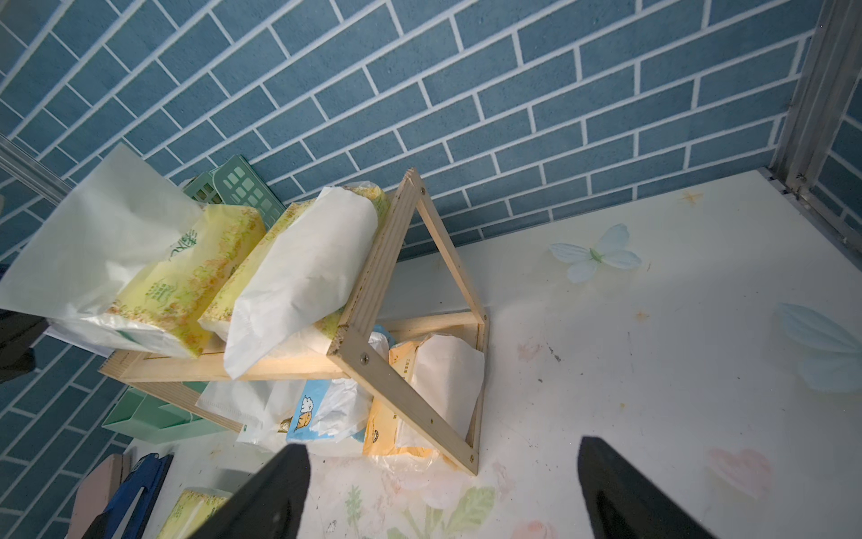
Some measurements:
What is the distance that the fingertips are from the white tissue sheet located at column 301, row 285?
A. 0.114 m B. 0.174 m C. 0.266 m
A
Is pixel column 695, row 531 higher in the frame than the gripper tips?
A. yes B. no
B
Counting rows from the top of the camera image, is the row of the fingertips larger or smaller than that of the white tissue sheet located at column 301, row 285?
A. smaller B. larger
B
